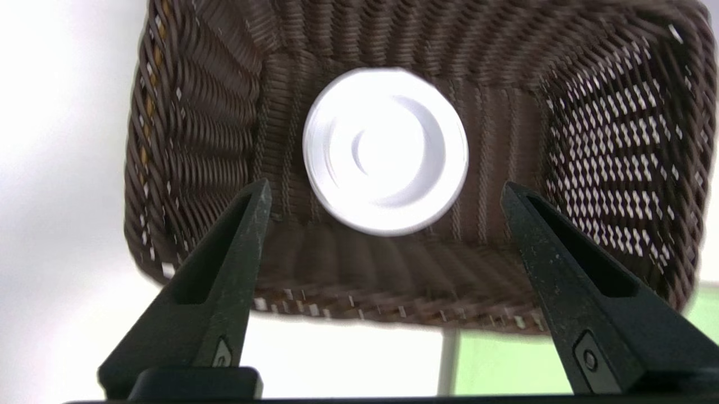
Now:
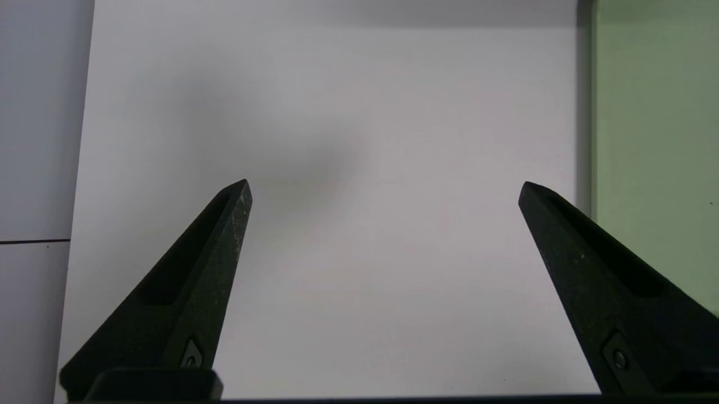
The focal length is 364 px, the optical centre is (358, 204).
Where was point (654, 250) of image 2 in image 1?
out of view
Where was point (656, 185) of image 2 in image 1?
out of view
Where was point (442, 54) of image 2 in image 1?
[305, 321]
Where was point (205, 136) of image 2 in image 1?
out of view
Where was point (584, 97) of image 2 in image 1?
[445, 378]
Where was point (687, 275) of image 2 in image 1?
out of view
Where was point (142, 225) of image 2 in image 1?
out of view
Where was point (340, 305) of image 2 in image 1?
out of view
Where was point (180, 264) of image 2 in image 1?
on the gripper
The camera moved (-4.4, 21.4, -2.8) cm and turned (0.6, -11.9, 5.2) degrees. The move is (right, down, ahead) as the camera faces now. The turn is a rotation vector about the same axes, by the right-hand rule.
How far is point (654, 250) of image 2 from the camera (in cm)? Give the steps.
Match in image 1: out of view, so can't triangulate
Estimated depth ≈ 26.9 cm
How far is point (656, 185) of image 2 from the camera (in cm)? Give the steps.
Match in image 1: out of view, so can't triangulate
Estimated depth ≈ 27.3 cm
